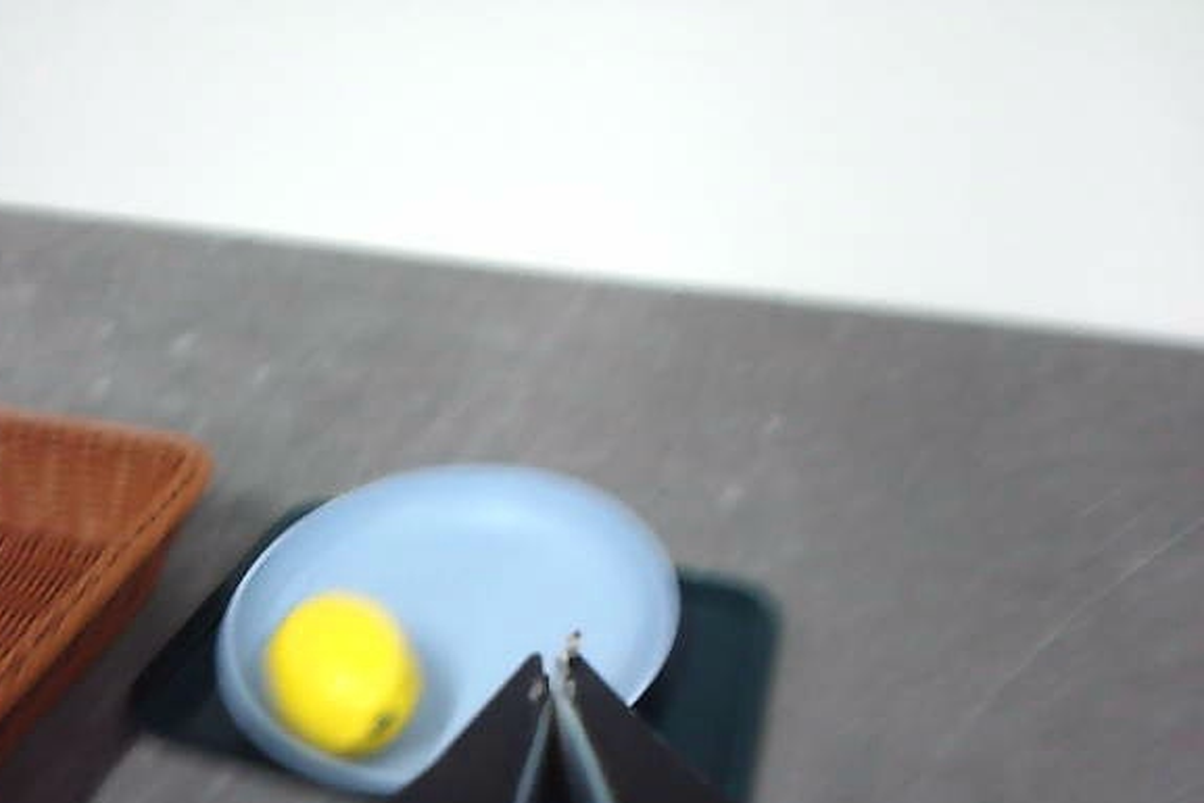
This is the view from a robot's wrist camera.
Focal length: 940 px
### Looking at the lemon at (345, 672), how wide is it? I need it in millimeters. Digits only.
65

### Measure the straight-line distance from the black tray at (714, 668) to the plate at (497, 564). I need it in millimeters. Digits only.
119

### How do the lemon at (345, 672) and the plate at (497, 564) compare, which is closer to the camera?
lemon

